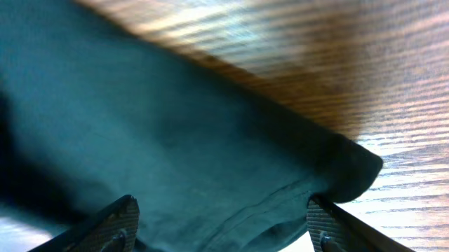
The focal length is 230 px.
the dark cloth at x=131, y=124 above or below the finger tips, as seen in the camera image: Above.
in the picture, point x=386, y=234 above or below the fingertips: Below.
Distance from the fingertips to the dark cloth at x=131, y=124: 70 millimetres.
